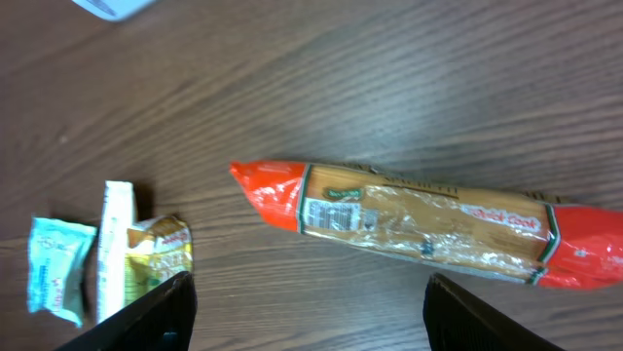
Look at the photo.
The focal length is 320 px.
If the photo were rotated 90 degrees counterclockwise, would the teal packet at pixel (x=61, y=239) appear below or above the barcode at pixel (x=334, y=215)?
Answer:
below
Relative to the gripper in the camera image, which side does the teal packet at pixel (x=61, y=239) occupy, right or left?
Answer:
left
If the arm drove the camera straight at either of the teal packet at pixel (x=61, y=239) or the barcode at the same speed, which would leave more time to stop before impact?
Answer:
the teal packet
